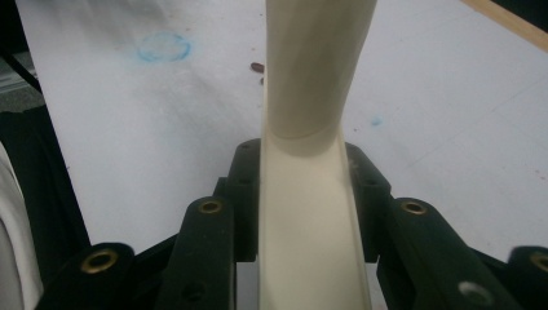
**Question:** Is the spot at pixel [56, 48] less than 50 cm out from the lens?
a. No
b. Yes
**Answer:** b. Yes

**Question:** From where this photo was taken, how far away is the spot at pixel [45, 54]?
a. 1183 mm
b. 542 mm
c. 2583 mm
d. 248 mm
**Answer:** d. 248 mm

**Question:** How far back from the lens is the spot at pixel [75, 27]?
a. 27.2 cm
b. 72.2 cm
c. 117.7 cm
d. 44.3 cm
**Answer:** a. 27.2 cm

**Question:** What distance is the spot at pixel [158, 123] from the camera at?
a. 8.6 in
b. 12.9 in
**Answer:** a. 8.6 in

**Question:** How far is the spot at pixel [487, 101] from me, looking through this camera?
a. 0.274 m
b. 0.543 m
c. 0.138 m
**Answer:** a. 0.274 m

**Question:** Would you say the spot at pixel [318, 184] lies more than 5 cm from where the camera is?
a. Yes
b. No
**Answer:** a. Yes

